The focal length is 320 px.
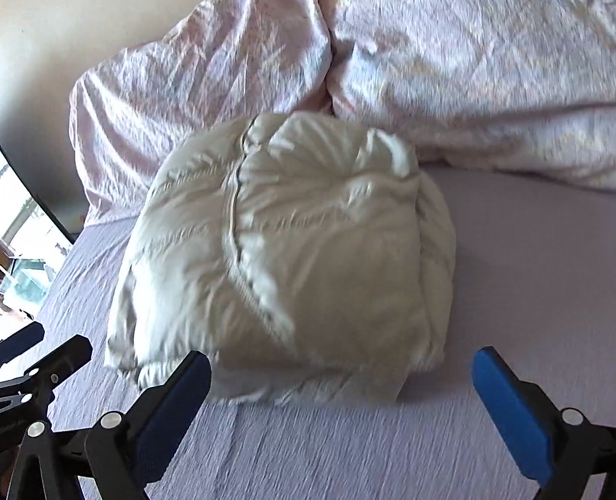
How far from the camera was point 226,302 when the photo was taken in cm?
17.9

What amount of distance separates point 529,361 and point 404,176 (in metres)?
0.184

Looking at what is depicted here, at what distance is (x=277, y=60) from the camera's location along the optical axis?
351 millimetres

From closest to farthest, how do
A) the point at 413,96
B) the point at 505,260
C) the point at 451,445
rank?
1. the point at 451,445
2. the point at 505,260
3. the point at 413,96

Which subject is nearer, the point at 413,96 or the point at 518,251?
the point at 518,251

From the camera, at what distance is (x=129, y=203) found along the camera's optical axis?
20.75 inches

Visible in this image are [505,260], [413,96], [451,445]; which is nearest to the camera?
[451,445]

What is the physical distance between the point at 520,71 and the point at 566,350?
289mm

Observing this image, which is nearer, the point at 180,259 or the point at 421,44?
the point at 180,259

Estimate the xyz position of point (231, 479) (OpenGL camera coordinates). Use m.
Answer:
(-0.069, -0.188, -0.205)

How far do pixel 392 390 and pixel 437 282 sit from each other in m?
0.084

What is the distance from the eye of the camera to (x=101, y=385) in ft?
0.983

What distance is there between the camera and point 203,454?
0.225 m

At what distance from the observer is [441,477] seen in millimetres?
166

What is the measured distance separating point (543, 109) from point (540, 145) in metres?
0.051

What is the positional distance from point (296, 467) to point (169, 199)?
0.249 m

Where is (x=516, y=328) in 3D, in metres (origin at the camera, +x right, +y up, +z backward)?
(0.175, -0.066, -0.218)

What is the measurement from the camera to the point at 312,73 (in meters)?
0.348

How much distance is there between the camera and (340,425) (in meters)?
0.216

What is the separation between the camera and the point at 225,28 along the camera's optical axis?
1.105 feet

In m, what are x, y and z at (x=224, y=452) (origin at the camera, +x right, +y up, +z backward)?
(-0.076, -0.171, -0.223)

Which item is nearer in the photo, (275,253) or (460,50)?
(275,253)

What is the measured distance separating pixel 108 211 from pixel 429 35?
2.026 ft
